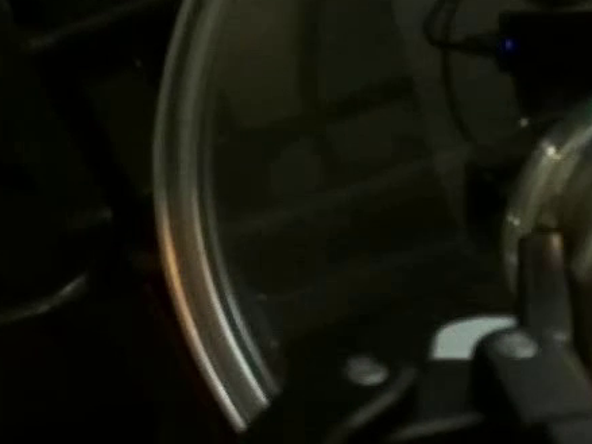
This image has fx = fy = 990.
**How far from the camera would you say pixel column 287, row 11 is?
Options: 117 mm | 185 mm**
185 mm

**How far from the camera would you say pixel column 159, row 297 is?
Options: 254 mm | 375 mm | 172 mm**
254 mm

**How far from the camera would you say pixel column 170, row 134 is?
Options: 308 mm | 190 mm**
190 mm

**How far from the camera would you say pixel column 211, row 247 is?
Options: 201 mm | 45 mm | 423 mm | 95 mm**
201 mm

**How far from the camera would you say pixel column 521, row 381 is?
Options: 397 mm | 213 mm | 114 mm | 61 mm**
114 mm

